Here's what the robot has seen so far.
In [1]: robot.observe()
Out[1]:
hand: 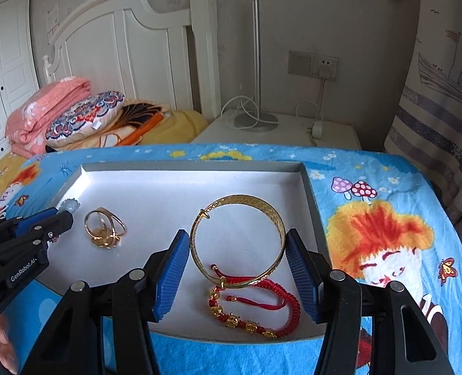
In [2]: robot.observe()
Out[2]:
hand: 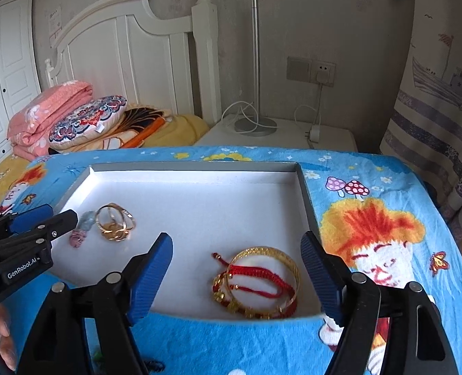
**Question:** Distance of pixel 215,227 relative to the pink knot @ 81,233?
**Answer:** It's about 152 mm.

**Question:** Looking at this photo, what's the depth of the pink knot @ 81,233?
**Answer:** Roughly 186 mm.

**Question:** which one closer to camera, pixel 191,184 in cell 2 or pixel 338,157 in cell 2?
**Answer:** Closer: pixel 191,184 in cell 2

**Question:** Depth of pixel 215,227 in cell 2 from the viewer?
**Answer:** Its depth is about 203 mm.

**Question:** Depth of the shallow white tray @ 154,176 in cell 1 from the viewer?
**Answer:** 233 mm.

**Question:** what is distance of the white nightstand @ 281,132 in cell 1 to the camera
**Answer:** 627 mm, roughly.

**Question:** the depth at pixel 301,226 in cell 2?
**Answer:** That's 195 mm.

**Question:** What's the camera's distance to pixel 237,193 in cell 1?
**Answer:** Around 216 mm.

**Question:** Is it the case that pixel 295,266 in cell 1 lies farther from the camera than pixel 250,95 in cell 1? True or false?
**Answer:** false

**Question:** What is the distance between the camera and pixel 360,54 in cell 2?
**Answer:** Roughly 507 mm.

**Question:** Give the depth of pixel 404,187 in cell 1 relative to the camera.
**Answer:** Its depth is about 217 mm.

